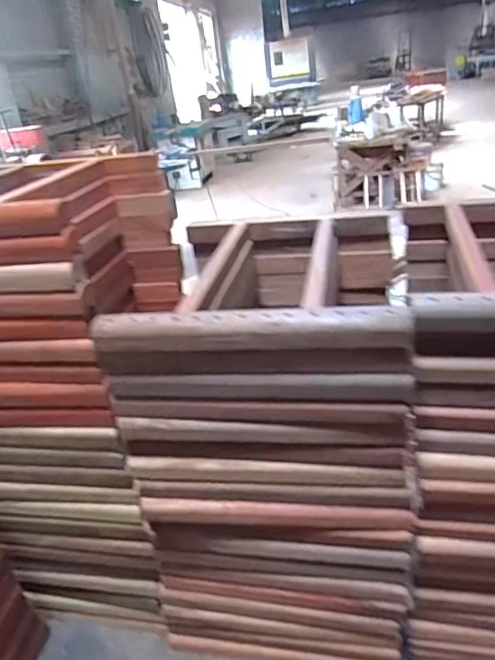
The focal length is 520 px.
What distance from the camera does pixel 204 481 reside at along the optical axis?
63.9cm

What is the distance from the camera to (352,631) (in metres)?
0.693

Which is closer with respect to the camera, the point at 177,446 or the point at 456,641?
the point at 177,446

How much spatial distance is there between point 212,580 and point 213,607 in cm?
5.0

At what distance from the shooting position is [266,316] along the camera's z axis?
0.529 m

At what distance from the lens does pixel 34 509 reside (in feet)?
2.286

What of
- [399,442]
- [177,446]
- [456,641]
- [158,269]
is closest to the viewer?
[399,442]

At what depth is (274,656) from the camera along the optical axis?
74.4 cm

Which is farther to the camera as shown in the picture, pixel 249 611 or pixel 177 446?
pixel 249 611

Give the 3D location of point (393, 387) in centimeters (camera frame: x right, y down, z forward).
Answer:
(14.7, 5.7, 52.6)

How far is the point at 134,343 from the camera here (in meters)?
0.551

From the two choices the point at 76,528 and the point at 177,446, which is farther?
the point at 76,528

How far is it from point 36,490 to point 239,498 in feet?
0.875

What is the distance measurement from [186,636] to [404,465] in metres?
0.427

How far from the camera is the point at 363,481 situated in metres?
0.600

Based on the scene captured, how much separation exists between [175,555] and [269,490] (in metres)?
0.184

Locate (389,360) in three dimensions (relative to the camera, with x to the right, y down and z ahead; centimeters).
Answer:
(13.9, 2.9, 51.3)

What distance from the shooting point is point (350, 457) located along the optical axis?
0.585 metres

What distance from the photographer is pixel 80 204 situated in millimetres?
838

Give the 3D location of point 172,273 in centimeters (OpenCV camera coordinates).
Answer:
(-12.8, -9.7, 90.1)

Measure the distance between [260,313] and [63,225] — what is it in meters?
0.230

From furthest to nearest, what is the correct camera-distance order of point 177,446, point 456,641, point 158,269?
point 158,269, point 456,641, point 177,446

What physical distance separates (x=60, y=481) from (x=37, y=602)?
0.270 metres
